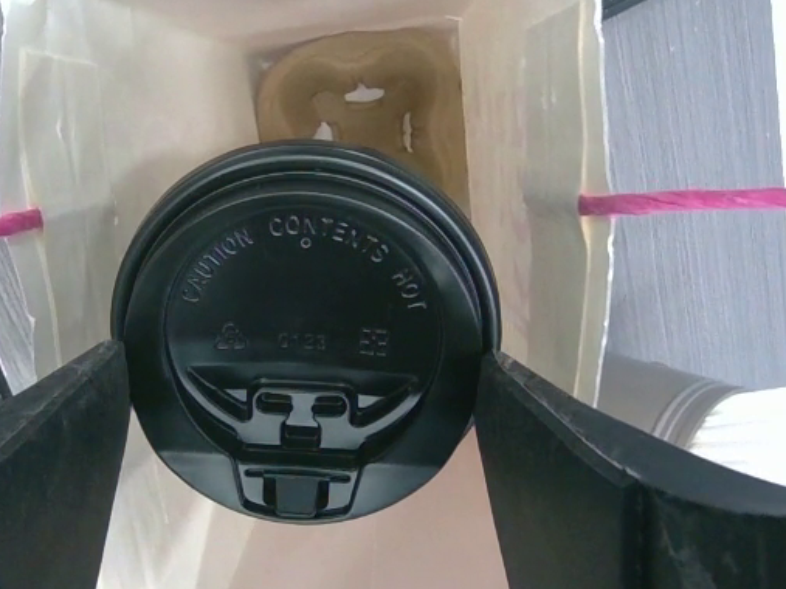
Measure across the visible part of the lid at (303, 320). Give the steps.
Real size ≈ 8.4 cm
Endpoints: (235, 509), (365, 151)
Size in the image = √((365 - 235)² + (509 - 151)²) = 381 px
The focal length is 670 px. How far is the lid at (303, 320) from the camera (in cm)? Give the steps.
Depth = focal length × real size / size in the image = 670 × 8.4 / 381 = 14.8 cm
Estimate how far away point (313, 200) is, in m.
0.13
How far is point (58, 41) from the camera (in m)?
0.16
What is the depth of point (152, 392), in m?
0.14
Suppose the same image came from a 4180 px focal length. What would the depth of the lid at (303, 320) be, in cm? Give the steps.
Depth = focal length × real size / size in the image = 4180 × 8.4 / 381 = 92.2 cm
